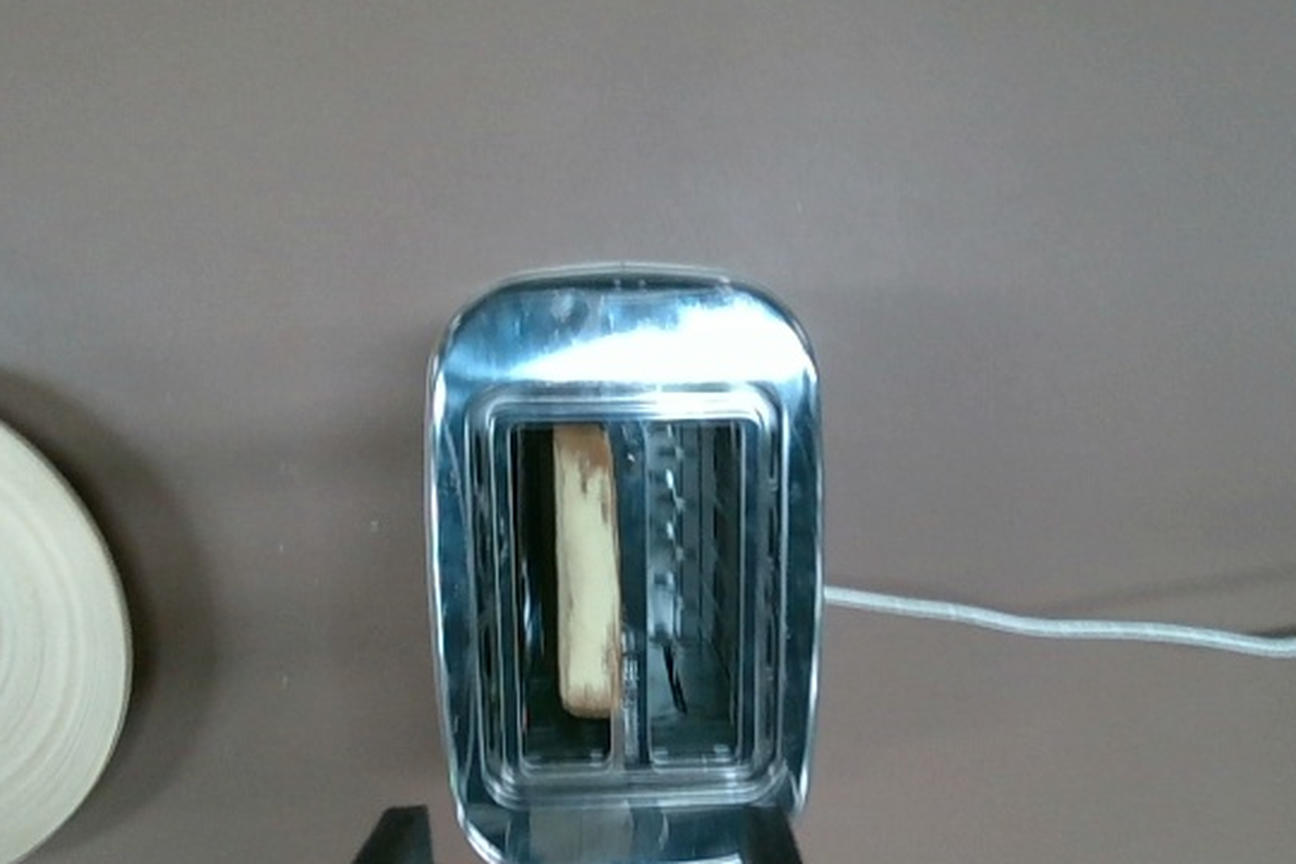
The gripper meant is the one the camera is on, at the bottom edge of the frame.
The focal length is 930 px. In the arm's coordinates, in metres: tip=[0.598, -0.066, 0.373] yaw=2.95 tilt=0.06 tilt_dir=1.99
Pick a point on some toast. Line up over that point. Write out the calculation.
Toast: pixel (585, 566)
Going straight down, the gripper lands at: (593, 588)
Error right in the picture ≈ -0.003 m
Error up in the picture ≈ 0.009 m
Picture right, in the arm's axes = (cos(yaw), sin(yaw)) = (cos(2.95), sin(2.95)) = (-0.982, 0.190)
Picture up, in the arm's axes = (-sin(yaw), cos(yaw)) = (-0.190, -0.982)
Move = error right × picture right + error up × picture up = -0.003 × (-0.982, 0.190) + 0.009 × (-0.190, -0.982) = (0.001, -0.009) m
New position = tip + move = (0.598, -0.066) + (0.001, -0.009) = (0.599, -0.075) m
Length of the move = √(0.001² + (-0.009)²) = 0.009 m
Lined up before the move (within 0.02 m)? 0.009 < 0.02, so yes
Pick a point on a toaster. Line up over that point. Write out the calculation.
Toaster: pixel (604, 836)
Going straight down, the gripper lands at: (593, 588)
Error right in the picture ≈ 0.002 m
Error up in the picture ≈ -0.107 m
Picture right, in the arm's axes = (cos(yaw), sin(yaw)) = (cos(2.95), sin(2.95)) = (-0.982, 0.190)
Picture up, in the arm's axes = (-sin(yaw), cos(yaw)) = (-0.190, -0.982)
Move = error right × picture right + error up × picture up = 0.002 × (-0.982, 0.190) + (-0.107) × (-0.190, -0.982) = (0.018, 0.105) m
New position = tip + move = (0.598, -0.066) + (0.018, 0.105) = (0.616, 0.039) m
Length of the move = √(0.018² + 0.105²) = 0.107 m
Lined up before the move (within 0.02 m)? 0.107 ≥ 0.02, so no
